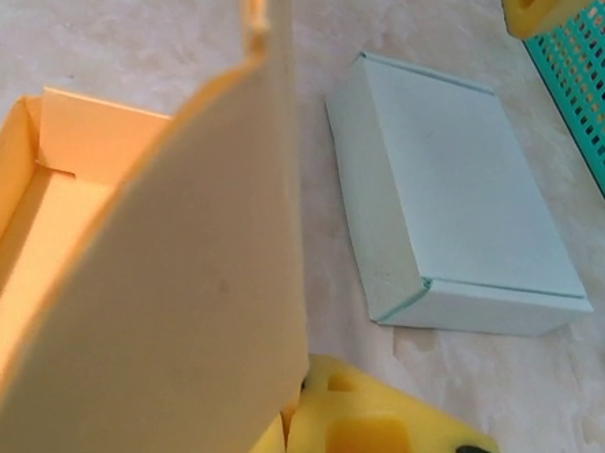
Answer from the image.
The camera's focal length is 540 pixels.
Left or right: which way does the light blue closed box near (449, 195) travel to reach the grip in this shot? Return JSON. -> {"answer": "left"}
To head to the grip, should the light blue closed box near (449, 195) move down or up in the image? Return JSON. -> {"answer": "down"}
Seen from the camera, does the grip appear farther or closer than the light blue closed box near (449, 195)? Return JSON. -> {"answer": "closer"}
